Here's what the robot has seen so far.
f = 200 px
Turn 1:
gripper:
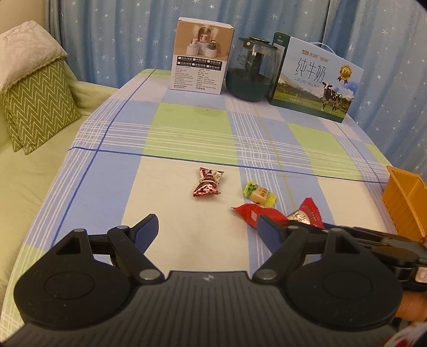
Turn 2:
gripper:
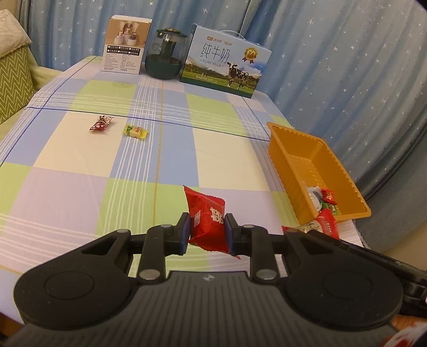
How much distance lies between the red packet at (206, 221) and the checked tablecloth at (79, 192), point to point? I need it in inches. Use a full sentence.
Taking depth into account, the red packet at (206, 221) and the checked tablecloth at (79, 192) are 8.5 inches apart.
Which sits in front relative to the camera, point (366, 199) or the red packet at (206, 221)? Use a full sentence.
In this photo, of point (366, 199) and the red packet at (206, 221), the one closer to the camera is the red packet at (206, 221).
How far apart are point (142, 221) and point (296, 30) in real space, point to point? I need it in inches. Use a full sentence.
The distance separating point (142, 221) and point (296, 30) is roughly 36.5 inches.
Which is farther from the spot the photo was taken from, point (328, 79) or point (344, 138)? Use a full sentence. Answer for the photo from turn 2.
Between point (328, 79) and point (344, 138), the object deeper in the scene is point (344, 138).
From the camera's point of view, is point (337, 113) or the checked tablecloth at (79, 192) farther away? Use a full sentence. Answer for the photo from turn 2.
Of the checked tablecloth at (79, 192) and point (337, 113), the one with the larger depth is point (337, 113).
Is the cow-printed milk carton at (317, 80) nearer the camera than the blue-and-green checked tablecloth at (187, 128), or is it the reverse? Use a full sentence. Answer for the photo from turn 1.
Looking at the cow-printed milk carton at (317, 80) and the blue-and-green checked tablecloth at (187, 128), what sits nearer the lens is the blue-and-green checked tablecloth.
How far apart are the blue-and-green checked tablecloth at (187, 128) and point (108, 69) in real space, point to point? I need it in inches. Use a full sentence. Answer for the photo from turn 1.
The distance of the blue-and-green checked tablecloth at (187, 128) from point (108, 69) is about 35.3 inches.
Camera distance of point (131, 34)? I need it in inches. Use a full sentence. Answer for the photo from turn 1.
From where the picture was taken, point (131, 34) is about 28.9 inches away.
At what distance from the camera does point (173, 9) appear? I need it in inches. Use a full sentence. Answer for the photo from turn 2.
The range from the camera to point (173, 9) is 26.3 inches.
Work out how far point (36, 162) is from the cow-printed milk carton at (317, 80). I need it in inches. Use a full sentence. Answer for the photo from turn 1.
Going straight from point (36, 162) to the cow-printed milk carton at (317, 80) covers 42.9 inches.
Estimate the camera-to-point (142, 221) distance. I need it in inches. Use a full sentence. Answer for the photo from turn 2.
Seen from the camera, point (142, 221) lies at a depth of 10.1 inches.
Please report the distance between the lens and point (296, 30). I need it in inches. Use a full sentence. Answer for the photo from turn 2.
Measured from the camera, point (296, 30) is 26.0 inches away.
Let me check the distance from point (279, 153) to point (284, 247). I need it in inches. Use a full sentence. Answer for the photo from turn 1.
Point (279, 153) and point (284, 247) are 11.8 inches apart.
